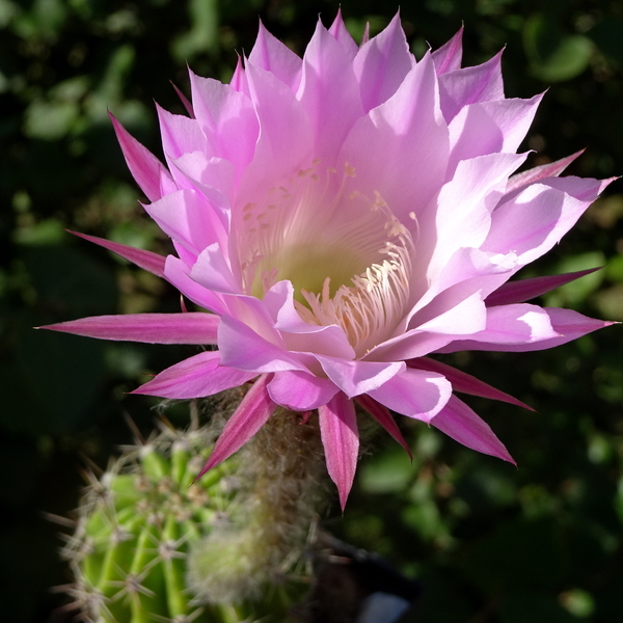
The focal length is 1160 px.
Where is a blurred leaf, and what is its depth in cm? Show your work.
Location: (554, 50)
Edges: (525, 27), (583, 71)
Size in pixels = √((583 − 525)² + (71 − 27)²) = 73 px
Actual size ≈ 3.0 cm
Depth = focal length × actual size ÷ size in pixels = 1160 × 3.0 ÷ 73 = 47.7 cm
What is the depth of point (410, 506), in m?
0.579
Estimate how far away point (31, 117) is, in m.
0.534
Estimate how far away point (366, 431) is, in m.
0.344
